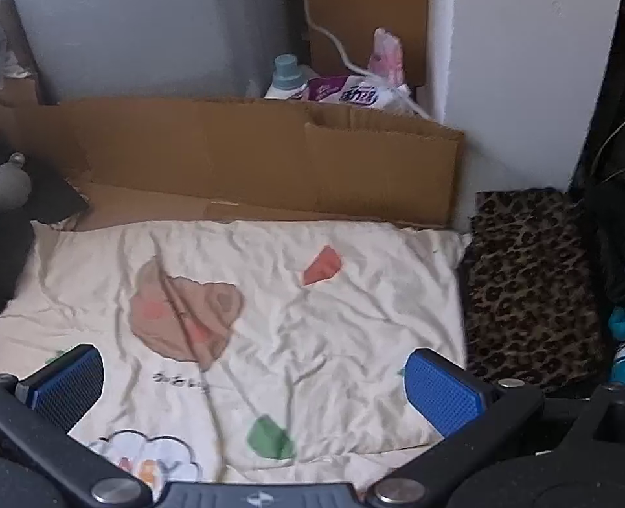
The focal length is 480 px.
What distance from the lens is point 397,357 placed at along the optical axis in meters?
0.65

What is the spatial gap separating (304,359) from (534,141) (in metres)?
0.47

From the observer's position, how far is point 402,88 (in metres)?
0.71

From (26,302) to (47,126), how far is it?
0.37 metres

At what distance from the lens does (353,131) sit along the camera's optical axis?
2.201 feet

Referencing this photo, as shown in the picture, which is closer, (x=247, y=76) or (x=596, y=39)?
(x=596, y=39)

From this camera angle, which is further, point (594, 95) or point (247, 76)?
point (247, 76)

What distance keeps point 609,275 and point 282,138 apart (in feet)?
1.82

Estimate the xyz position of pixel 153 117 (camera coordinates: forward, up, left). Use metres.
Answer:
(0.788, 0.238, 0.275)

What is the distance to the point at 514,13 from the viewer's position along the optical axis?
21.08 inches

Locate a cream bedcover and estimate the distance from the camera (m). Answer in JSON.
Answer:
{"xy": [281, 317], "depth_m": 0.707}

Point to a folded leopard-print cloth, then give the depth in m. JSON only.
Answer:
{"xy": [527, 291], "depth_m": 0.612}

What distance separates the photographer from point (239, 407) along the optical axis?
617 mm

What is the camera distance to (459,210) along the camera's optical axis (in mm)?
779

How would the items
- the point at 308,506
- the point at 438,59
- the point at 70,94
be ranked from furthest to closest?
the point at 70,94 → the point at 438,59 → the point at 308,506

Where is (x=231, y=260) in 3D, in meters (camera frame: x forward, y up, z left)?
(0.781, -0.011, 0.131)

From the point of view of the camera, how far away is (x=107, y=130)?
839mm

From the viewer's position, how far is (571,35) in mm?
535

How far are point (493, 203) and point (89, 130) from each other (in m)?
0.75
